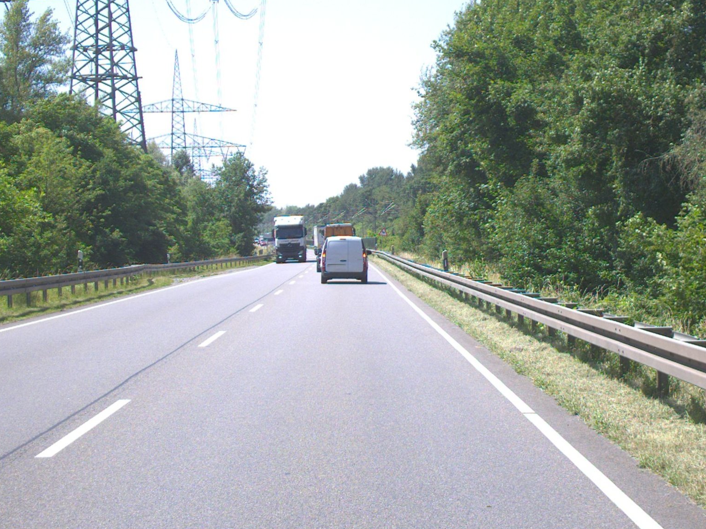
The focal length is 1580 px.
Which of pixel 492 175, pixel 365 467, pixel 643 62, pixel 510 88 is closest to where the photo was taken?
pixel 365 467

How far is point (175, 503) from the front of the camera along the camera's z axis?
9.25 metres

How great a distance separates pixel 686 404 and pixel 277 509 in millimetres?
5719

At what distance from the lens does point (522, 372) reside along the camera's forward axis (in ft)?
59.8

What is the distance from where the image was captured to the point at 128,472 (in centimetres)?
1032

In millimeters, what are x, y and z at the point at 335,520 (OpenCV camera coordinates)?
(-92, 1391, 8627)

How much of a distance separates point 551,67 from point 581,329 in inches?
1400

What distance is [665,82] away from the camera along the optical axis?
35647mm

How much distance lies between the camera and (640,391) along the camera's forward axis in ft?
48.5

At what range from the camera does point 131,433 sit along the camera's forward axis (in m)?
12.4

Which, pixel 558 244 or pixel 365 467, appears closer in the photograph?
pixel 365 467

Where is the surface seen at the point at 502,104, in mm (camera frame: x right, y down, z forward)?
(5193, -5525, 54994)

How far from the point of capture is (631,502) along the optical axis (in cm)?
926

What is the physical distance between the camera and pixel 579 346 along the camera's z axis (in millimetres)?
20441

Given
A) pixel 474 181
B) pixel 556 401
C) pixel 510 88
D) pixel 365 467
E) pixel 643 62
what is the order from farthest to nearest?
1. pixel 474 181
2. pixel 510 88
3. pixel 643 62
4. pixel 556 401
5. pixel 365 467

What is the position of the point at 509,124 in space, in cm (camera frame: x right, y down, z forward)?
(543, -483, 5468)

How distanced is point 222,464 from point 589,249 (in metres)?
32.3

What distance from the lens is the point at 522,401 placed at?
1500cm

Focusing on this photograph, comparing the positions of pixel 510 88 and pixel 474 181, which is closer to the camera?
pixel 510 88

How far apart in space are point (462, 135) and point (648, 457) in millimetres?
53022

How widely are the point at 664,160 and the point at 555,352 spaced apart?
1693 cm

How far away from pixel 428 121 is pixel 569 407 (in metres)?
56.6

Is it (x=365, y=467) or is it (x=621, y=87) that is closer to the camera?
(x=365, y=467)
